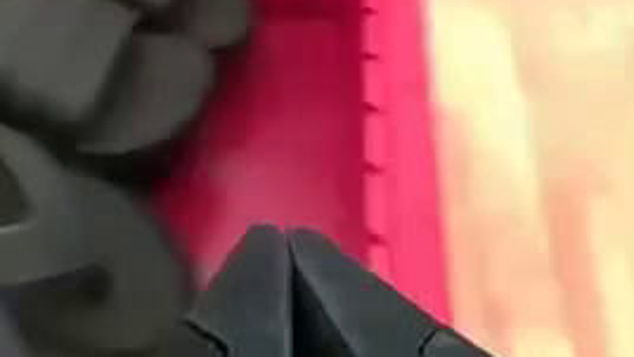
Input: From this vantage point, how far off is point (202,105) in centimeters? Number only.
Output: 48.3
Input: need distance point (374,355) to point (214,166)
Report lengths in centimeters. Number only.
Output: 48.2
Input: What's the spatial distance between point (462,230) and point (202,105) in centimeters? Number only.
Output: 19.3
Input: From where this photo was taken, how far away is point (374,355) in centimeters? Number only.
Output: 7.1
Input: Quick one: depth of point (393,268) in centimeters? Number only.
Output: 27.0
